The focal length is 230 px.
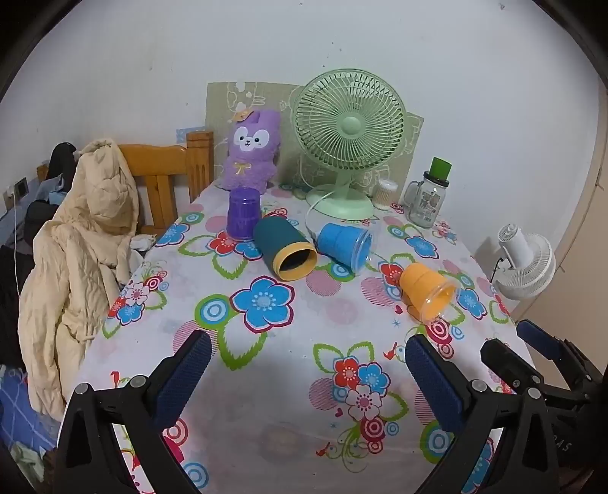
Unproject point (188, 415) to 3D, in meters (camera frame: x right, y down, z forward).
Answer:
(-0.114, 0.145, 0.170)

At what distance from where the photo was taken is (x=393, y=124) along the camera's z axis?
0.352 meters

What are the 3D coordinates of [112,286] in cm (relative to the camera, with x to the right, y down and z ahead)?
(-40.0, 4.5, 35.9)

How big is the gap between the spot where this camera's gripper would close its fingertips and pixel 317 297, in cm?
19.2

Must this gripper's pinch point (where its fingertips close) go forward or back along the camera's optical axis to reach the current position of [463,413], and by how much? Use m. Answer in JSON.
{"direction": "back", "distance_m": 0.077}

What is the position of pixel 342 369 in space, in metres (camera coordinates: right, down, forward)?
(0.040, 0.117, 0.240)

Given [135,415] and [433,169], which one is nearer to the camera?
[135,415]

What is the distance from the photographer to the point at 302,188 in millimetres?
619

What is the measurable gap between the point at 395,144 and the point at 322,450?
486mm

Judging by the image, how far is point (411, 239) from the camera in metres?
0.495

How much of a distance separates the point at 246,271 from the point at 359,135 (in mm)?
301

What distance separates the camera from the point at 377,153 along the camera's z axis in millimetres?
390

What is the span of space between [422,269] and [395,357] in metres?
0.140

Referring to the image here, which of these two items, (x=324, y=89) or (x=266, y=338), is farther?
(x=324, y=89)

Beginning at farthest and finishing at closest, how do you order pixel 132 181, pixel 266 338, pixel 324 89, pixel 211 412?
pixel 132 181
pixel 324 89
pixel 266 338
pixel 211 412

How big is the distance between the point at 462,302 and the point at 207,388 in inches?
16.41

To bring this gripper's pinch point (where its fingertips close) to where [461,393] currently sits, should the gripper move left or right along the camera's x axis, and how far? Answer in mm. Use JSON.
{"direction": "right", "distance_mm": 55}

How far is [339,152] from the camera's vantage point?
1.289 ft

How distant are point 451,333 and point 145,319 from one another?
1.412 feet

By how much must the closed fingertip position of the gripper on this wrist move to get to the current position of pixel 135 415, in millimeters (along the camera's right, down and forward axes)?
(-53, 12, -84)

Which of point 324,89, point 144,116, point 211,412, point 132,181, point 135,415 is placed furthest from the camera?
point 132,181

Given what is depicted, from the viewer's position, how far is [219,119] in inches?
19.98

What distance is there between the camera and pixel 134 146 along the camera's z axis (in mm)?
486

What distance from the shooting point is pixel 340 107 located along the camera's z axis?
0.338 m

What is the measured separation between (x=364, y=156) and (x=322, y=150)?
0.080 meters

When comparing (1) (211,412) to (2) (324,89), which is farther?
(2) (324,89)

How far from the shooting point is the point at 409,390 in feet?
0.735
